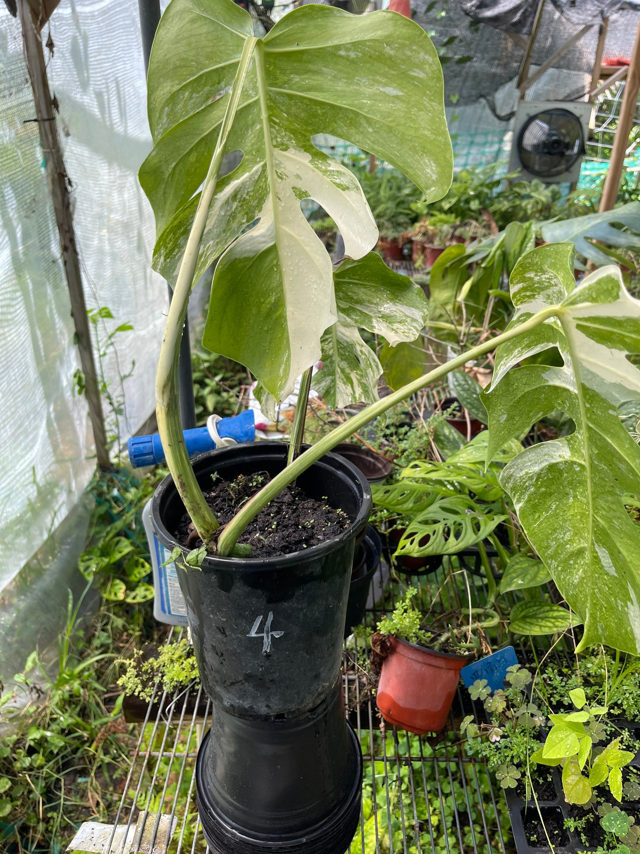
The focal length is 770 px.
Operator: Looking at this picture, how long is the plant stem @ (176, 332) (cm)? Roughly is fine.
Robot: about 35 centimeters
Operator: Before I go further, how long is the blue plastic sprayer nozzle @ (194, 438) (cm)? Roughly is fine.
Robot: about 13 centimeters
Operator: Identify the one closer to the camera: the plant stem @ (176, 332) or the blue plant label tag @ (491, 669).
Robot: the plant stem
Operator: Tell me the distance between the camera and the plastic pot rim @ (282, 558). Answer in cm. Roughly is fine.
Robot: about 55 centimeters
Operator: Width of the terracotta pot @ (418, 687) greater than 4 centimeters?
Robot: yep
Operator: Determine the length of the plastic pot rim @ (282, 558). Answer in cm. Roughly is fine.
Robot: about 16 centimeters
